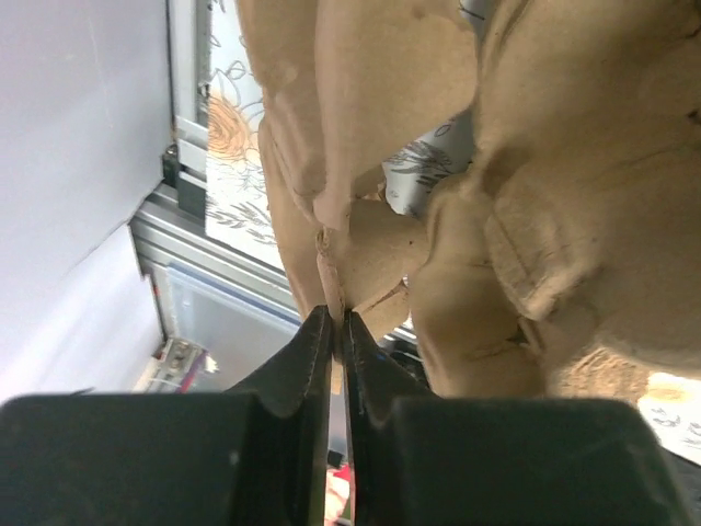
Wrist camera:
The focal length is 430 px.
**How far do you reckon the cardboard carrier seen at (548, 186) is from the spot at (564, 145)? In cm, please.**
Estimated: 1.9 cm.

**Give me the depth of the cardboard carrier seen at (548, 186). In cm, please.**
Around 10.7 cm.

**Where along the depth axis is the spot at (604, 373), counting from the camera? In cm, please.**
10.5 cm.

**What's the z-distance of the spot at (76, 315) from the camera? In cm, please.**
Approximately 29.0 cm.

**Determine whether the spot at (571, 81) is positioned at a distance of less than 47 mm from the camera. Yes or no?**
No.

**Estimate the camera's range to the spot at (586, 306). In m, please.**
About 0.102 m from the camera.

